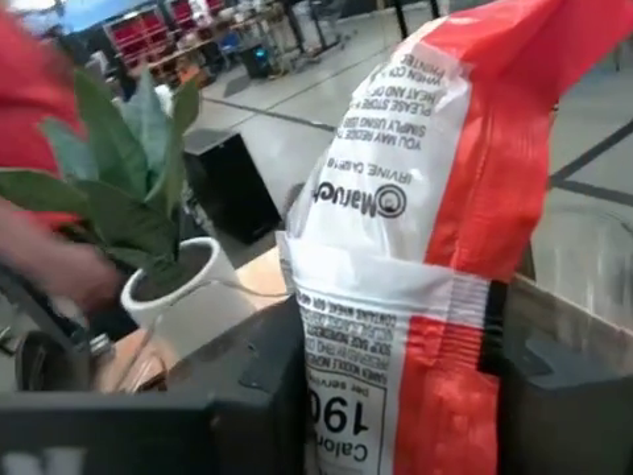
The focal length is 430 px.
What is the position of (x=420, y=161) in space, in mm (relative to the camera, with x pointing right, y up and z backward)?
(18, 13, -74)

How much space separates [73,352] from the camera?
451 mm

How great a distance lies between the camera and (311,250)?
0.08 metres

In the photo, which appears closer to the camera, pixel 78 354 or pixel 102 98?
pixel 102 98

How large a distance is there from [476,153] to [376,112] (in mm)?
19

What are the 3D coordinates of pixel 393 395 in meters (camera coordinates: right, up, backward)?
(0.013, -0.027, -0.072)

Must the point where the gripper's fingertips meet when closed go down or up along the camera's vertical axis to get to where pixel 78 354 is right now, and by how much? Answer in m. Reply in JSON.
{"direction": "down", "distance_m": 0.102}

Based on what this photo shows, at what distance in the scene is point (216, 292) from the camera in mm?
384

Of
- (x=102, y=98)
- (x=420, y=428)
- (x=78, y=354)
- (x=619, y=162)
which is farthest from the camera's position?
(x=619, y=162)

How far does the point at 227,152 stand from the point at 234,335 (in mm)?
1847

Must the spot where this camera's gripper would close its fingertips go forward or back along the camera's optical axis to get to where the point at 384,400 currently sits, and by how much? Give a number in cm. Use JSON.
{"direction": "back", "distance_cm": 3.6}

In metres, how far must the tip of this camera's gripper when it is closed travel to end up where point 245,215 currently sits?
2.16

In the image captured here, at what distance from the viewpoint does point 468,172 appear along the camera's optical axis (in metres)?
0.07

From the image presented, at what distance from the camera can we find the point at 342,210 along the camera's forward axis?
78mm

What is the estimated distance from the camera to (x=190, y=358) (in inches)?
14.28

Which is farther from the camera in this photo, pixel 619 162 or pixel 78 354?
pixel 619 162

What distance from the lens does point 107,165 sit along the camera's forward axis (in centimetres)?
33.0

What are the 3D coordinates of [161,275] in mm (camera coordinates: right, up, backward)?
(-135, -33, -377)

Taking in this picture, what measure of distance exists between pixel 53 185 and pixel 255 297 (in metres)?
0.20

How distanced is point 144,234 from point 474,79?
0.33 metres

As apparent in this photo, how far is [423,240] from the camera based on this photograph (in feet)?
0.24

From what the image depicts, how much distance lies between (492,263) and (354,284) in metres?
0.02

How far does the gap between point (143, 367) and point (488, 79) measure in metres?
0.40

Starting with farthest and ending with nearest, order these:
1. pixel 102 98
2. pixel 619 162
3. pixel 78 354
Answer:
pixel 619 162, pixel 78 354, pixel 102 98

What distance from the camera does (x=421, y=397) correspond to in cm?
7.1

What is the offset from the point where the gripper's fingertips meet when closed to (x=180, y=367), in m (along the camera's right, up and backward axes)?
(-0.127, -0.089, -0.249)

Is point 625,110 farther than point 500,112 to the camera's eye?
Yes
